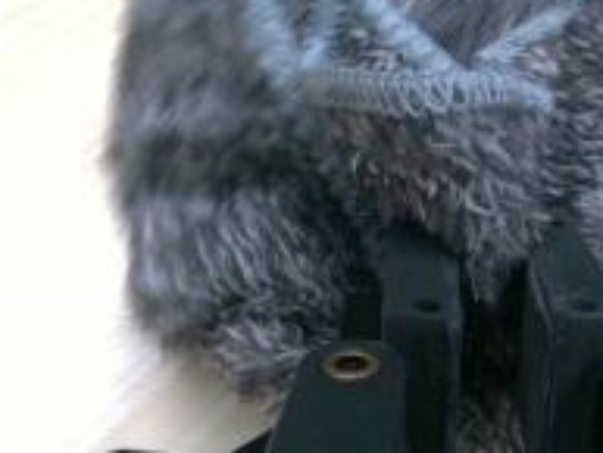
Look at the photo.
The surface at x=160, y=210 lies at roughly twelve centimetres from the camera.
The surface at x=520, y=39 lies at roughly ten centimetres from the camera.
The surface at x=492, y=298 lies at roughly nine centimetres from the camera.
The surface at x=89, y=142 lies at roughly sixteen centimetres from the camera.
